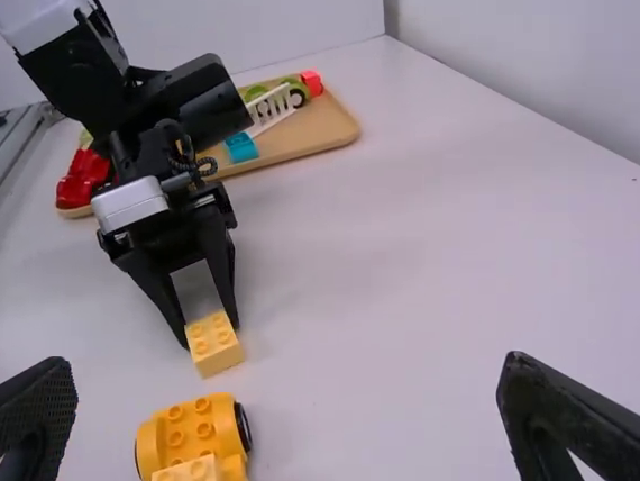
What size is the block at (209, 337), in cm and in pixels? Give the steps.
Physical size ≈ 3.8 cm
Endpoints: (201, 319), (224, 369)
Size in the image = √((224 − 201)² + (369 − 319)²) = 55 px
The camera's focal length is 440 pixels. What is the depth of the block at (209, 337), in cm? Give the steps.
Distance = focal length × physical size / size in the image = 440 × 3.8 / 55 = 30.4 cm
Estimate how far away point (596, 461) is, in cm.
6.6
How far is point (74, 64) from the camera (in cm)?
31.1
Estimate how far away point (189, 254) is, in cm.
35.5
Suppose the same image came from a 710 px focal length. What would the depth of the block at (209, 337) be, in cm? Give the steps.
Distance = focal length × physical size / size in the image = 710 × 3.8 / 55 = 49.1 cm
